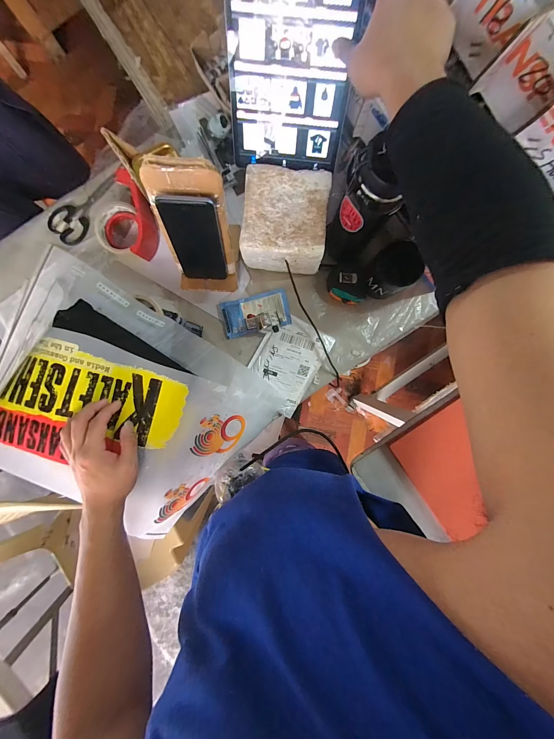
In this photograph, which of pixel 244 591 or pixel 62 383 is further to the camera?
pixel 62 383

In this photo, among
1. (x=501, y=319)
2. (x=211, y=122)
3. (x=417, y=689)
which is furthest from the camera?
(x=211, y=122)

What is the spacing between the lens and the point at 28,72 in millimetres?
1383

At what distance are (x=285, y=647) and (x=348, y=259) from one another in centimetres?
55.7

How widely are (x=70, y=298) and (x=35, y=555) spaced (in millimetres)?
1651

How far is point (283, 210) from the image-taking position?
0.47 m

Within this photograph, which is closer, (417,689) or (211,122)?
(417,689)

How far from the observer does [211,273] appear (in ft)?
1.69

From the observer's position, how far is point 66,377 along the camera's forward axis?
44.7 cm

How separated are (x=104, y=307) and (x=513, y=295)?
58.7 centimetres

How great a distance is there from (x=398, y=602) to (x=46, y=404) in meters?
0.52

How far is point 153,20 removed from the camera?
23.50 inches

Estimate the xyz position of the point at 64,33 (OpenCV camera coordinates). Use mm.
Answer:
(-952, -1506, 1278)

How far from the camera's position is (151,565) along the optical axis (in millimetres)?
943

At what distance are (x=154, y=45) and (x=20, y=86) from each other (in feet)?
4.70

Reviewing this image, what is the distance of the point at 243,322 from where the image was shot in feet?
1.93

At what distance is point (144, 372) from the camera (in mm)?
439

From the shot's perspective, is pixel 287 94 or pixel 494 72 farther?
pixel 287 94

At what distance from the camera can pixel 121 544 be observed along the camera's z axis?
1.258 feet

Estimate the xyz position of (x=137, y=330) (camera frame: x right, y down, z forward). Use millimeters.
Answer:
(-255, -71, 519)

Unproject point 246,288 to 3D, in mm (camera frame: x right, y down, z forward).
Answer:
(-64, -167, 592)

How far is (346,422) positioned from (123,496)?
113.5 cm

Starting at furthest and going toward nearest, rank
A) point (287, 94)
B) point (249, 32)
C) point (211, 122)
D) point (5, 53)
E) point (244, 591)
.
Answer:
point (5, 53), point (211, 122), point (287, 94), point (249, 32), point (244, 591)
